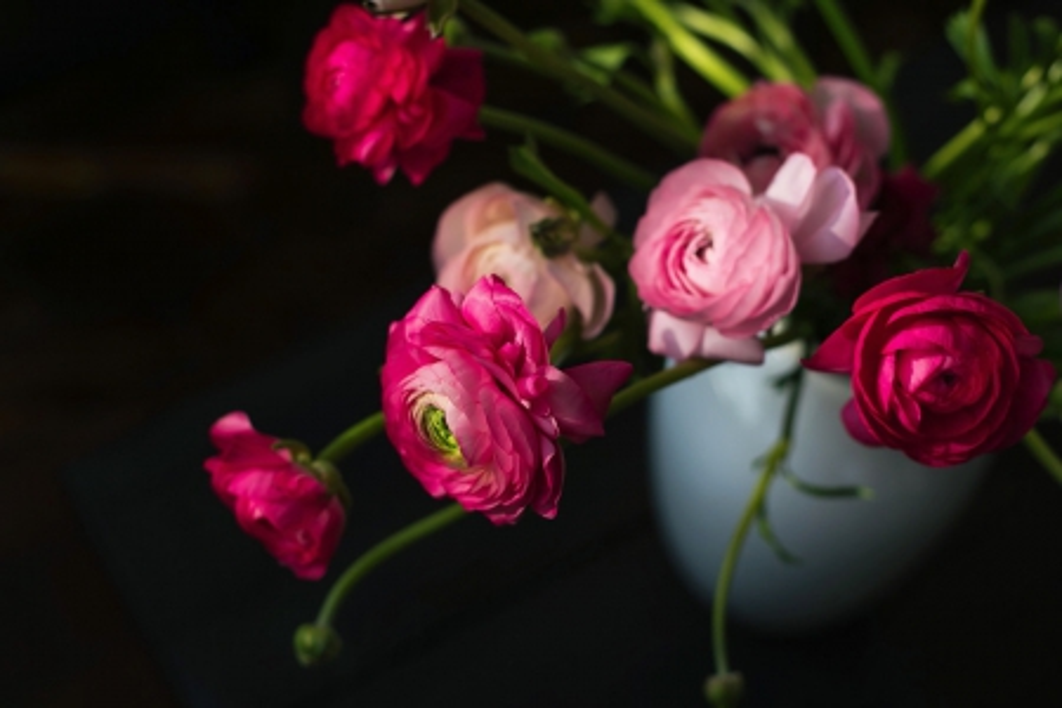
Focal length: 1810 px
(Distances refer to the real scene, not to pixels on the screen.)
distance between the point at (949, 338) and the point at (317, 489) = 20.9 centimetres.
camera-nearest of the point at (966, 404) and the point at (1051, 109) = The point at (966, 404).
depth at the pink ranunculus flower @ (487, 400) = 52.5 centimetres.
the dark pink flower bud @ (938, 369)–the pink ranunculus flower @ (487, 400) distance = 13.3 centimetres.
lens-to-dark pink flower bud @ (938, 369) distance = 53.2 centimetres.
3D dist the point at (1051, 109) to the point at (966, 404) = 17.2 centimetres.
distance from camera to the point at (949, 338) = 53.1 centimetres.
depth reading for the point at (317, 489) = 59.4 centimetres.
